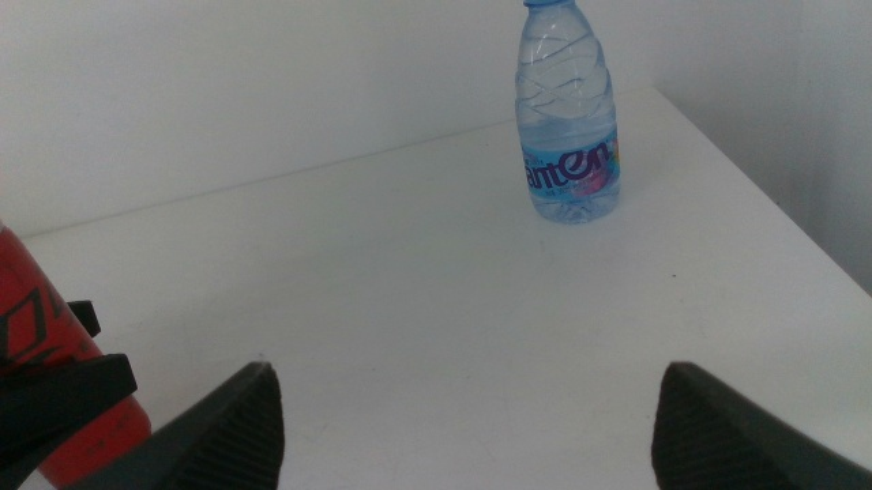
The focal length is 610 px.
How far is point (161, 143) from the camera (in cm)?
60.7
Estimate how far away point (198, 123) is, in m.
0.60
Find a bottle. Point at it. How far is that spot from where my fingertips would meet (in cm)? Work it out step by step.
Where the fingertips would meet: pixel (465, 414), depth ≈ 11.9 cm
Bottle: pixel (564, 102), depth ≈ 39.1 cm
Ahead = object depth − fingertip depth = 39.1 − 11.9 = 27.2 cm
Right of the fingertips ≈ 8.0 cm
Down from the fingertips ≈ -12.4 cm
Straight-line distance = √(ahead² + right² + down²) = √(27.2² + 8.0² + (-12.4)²) = 30.9 cm
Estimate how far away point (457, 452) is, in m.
0.30
